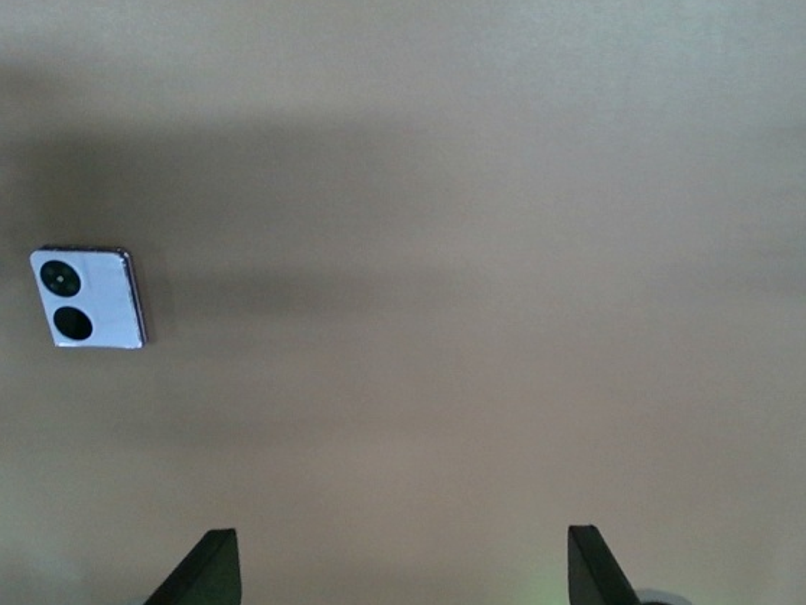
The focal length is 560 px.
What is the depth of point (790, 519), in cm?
56.2
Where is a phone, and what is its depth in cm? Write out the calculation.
Pixel: (90, 296)
Edge pixels: (41, 298), (139, 298)
Span in the image = 139 - 41 = 98 px
Physical span ≈ 7.8 cm
Distance from the camera = focal length · physical span / span in the image = 560 · 7.8 / 98 = 44.6 cm
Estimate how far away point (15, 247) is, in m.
0.45
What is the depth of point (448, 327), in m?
0.48
